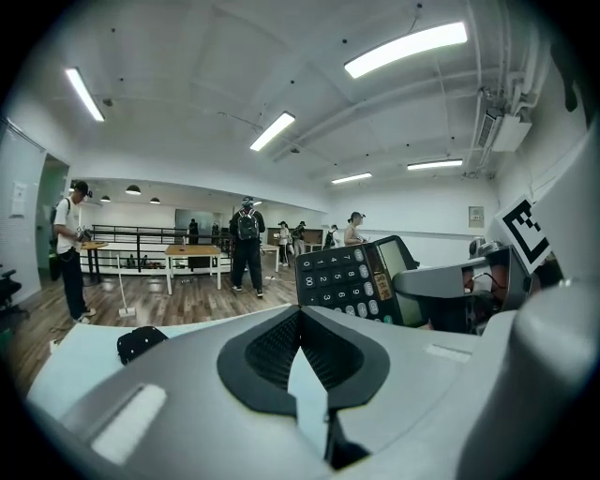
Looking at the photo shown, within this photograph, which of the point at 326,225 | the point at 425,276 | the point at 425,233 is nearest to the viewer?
the point at 425,276

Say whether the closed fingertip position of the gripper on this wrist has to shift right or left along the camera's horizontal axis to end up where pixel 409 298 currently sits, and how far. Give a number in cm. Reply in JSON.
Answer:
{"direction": "right", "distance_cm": 11.6}

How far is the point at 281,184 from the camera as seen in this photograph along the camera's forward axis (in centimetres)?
404.9

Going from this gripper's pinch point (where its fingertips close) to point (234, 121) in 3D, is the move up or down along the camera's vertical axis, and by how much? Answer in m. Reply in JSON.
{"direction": "up", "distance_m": 2.484}

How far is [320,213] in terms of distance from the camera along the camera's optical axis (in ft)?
18.517

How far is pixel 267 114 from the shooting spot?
2192 mm

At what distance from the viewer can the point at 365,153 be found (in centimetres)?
297.4

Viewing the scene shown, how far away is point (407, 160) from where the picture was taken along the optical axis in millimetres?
2727

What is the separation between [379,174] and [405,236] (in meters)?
1.995

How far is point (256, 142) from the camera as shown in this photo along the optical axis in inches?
80.69

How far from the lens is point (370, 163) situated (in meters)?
3.252

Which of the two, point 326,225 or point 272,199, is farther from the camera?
point 326,225

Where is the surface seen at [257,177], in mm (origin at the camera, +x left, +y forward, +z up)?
(1102, 3556, 1621)

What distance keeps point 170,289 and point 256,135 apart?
352.6cm

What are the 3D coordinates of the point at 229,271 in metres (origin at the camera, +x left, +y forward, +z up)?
(1.665, 3.164, -0.812)

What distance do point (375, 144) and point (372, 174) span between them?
1.262 m

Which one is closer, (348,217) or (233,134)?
(233,134)

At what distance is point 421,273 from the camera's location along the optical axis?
12.1 centimetres

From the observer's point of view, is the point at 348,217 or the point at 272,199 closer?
the point at 272,199

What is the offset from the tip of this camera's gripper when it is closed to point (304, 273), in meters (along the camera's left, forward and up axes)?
(0.001, 0.053, 0.012)

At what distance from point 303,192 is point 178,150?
11.936 feet

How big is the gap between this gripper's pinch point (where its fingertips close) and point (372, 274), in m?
0.087

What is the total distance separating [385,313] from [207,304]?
2.353 m

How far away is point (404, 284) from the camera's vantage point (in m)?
0.130

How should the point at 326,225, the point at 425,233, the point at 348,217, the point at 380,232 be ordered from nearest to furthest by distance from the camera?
the point at 425,233 < the point at 380,232 < the point at 348,217 < the point at 326,225

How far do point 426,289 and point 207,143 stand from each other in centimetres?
403.9

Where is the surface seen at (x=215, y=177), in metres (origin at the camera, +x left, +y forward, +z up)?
(1.940, 2.882, 1.408)
